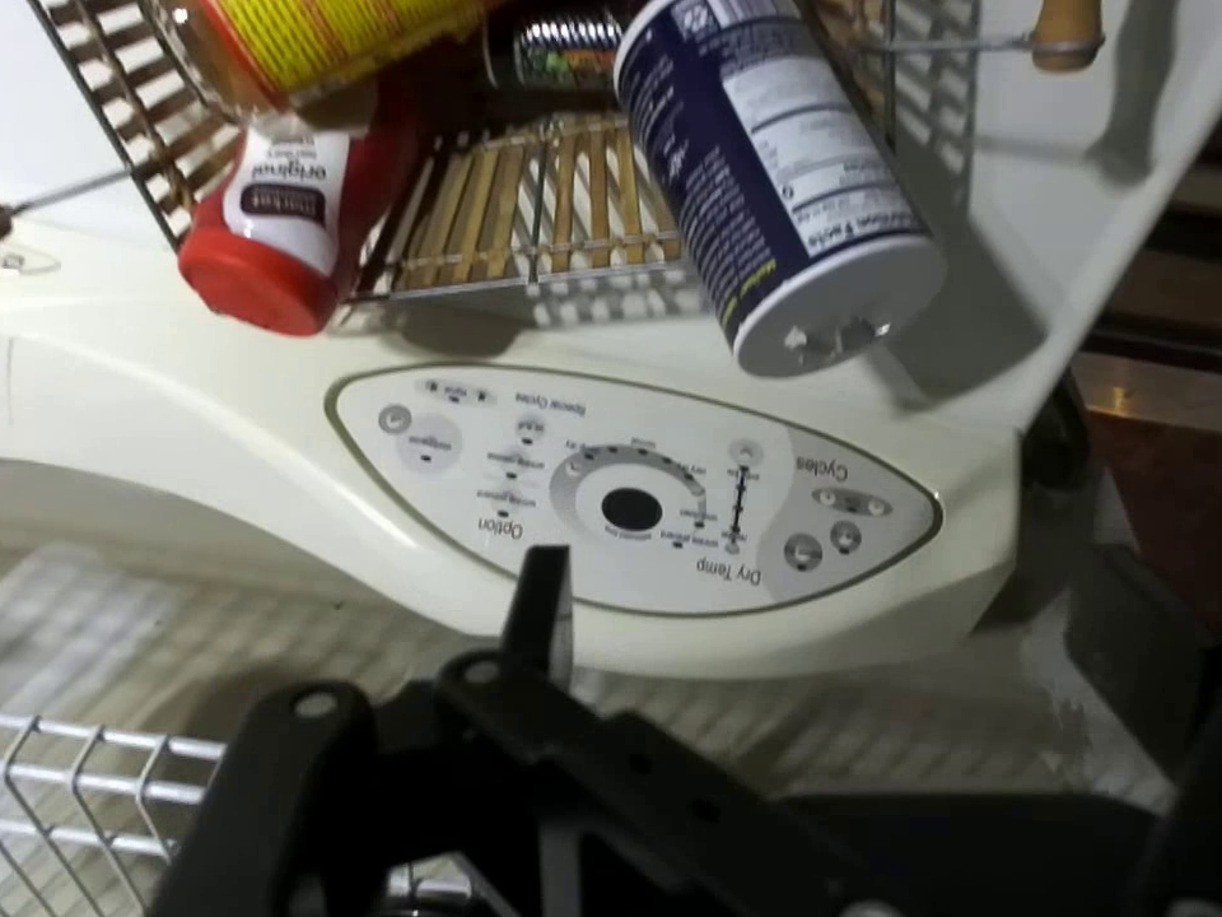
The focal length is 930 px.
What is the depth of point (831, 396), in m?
0.57
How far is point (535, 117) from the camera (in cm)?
45.9
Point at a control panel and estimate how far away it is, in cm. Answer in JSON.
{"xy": [633, 489], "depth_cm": 53.6}
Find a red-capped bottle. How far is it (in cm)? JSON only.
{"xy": [293, 210], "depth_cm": 39.0}
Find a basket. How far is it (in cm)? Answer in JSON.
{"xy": [542, 204], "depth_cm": 43.8}
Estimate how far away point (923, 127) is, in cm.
47.2
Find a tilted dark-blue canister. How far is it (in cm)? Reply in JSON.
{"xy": [777, 171], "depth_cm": 32.5}
